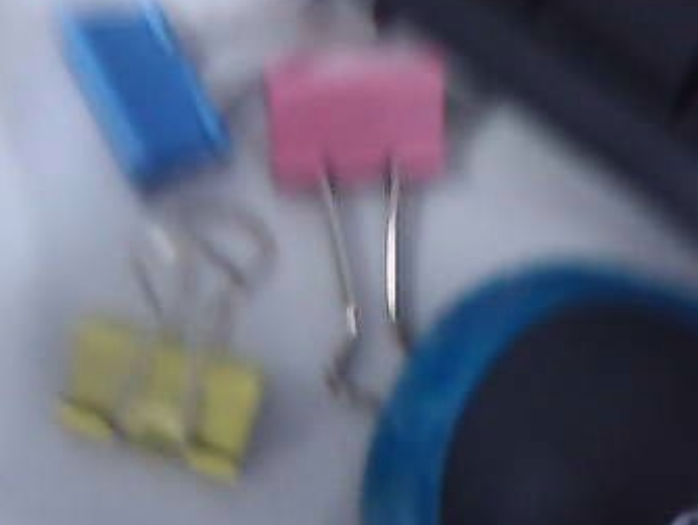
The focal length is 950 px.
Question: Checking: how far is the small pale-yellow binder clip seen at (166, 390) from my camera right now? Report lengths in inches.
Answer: 5.0 in.

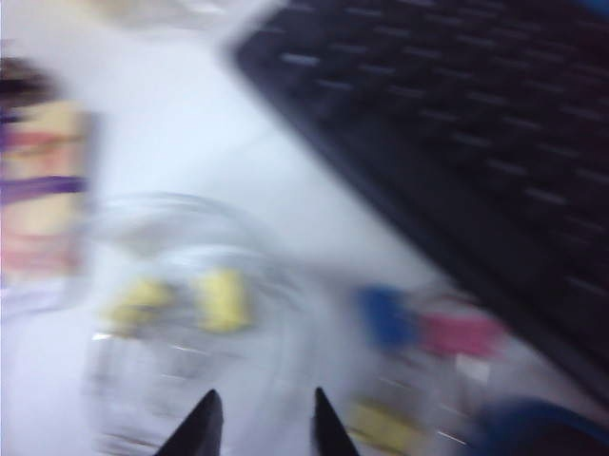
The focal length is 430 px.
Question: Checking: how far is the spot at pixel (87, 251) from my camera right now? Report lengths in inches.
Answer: 8.2 in.

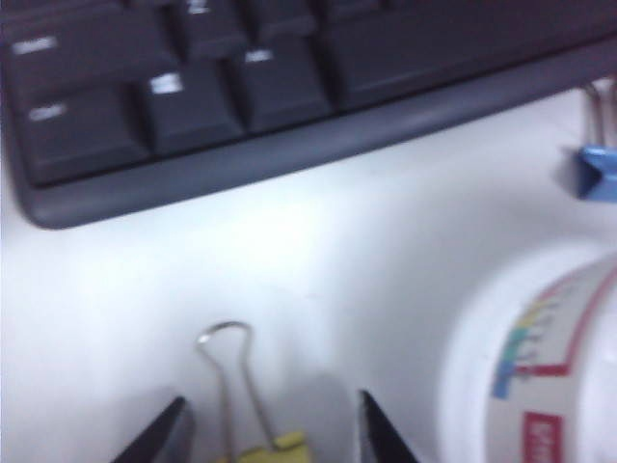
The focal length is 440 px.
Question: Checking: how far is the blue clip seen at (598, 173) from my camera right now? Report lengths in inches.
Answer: 5.0 in.

